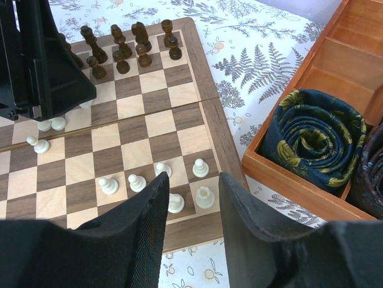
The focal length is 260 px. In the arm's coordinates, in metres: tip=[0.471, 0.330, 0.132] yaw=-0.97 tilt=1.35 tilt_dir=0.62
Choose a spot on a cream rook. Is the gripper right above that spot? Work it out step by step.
Cream rook: pixel (205, 196)
Going straight down, the gripper lands at: (205, 216)
Gap right in the image ≈ 0.001 m
Gap up in the image ≈ 0.012 m
Image right, in the arm's axes = (cos(yaw), sin(yaw)) = (cos(-0.97), sin(-0.97)) = (0.565, -0.825)
Image up, in the arm's axes = (-sin(yaw), cos(yaw)) = (0.825, 0.565)
Move = gap right * image right + gap up * image up = 0.001 * (0.565, -0.825) + 0.012 * (0.825, 0.565) = (0.010, 0.006) m
Target = tip + move = (0.471, 0.330) + (0.010, 0.006) = (0.481, 0.336) m
Length of the move = sqrt(0.010^2 + 0.006^2) = 0.012 m
Lined up (within 0.02 m)? 0.012 < 0.02, so yes
